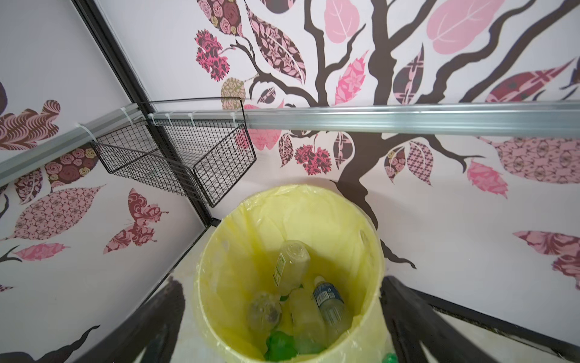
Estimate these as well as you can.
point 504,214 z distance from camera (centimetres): 33.6
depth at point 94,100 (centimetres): 49.9
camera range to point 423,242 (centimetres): 43.8
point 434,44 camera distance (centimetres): 25.1
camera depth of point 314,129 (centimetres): 34.9
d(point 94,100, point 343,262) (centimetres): 68.3
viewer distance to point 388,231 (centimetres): 46.8
